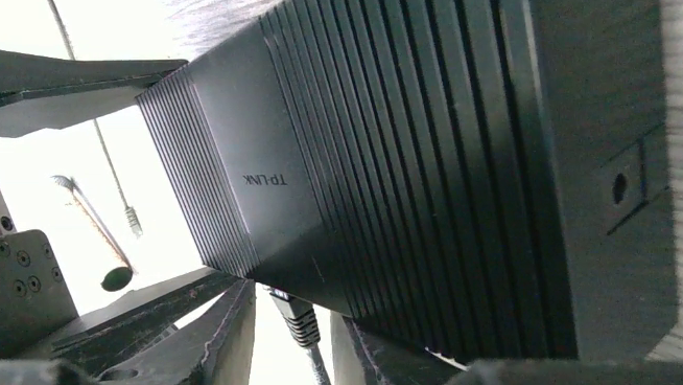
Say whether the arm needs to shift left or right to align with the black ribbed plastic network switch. right
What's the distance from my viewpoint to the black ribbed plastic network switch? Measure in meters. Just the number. 0.065
